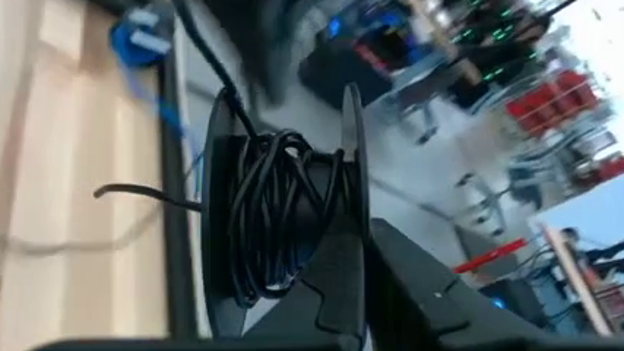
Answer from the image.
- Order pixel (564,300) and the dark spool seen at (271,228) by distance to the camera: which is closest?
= dark spool seen at (271,228)
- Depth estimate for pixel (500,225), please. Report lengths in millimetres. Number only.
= 4109
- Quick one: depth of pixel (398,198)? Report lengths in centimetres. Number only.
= 306.8
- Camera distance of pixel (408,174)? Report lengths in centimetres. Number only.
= 340.9
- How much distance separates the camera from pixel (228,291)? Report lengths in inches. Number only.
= 4.9
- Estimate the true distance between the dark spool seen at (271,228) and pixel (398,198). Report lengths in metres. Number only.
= 3.000
